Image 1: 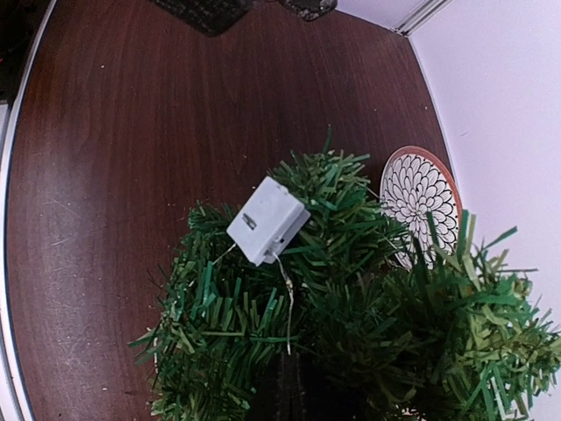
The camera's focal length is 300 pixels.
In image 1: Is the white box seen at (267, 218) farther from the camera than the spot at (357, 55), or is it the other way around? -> The spot at (357, 55).
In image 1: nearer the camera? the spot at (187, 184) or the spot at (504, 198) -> The spot at (187, 184).
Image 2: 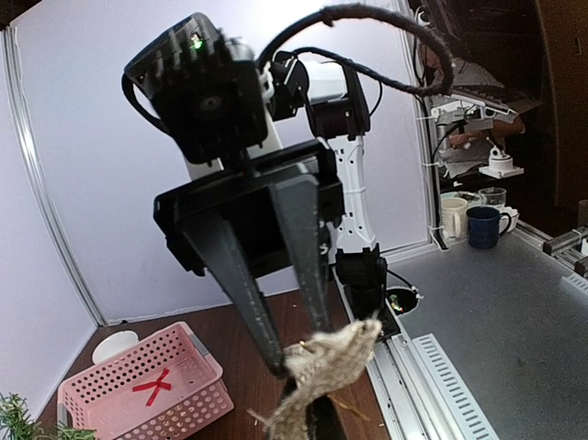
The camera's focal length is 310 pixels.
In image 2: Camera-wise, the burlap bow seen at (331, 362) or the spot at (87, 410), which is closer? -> The burlap bow seen at (331, 362).
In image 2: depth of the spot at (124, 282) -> ~77.6 cm.
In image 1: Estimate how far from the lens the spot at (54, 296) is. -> ~22.6 cm.
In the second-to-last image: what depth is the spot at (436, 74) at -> ~56.9 cm.
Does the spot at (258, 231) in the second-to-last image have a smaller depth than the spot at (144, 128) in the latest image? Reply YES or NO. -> YES.
